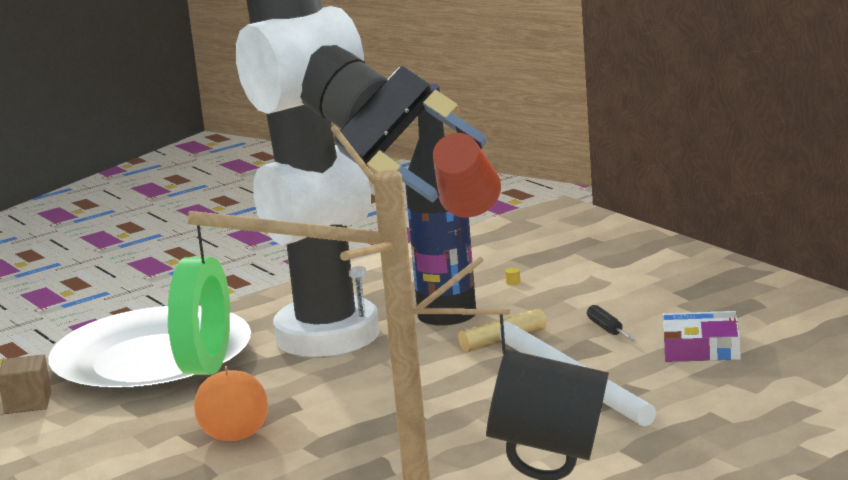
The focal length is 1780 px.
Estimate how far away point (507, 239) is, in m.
2.528
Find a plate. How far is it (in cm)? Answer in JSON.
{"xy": [128, 350], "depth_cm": 224.9}
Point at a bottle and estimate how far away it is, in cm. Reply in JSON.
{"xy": [437, 236], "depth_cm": 220.8}
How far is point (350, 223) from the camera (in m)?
2.181
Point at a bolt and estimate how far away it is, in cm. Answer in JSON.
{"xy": [357, 274], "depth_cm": 148.3}
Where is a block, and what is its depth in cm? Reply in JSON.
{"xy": [24, 384], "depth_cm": 209.5}
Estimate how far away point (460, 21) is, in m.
5.345
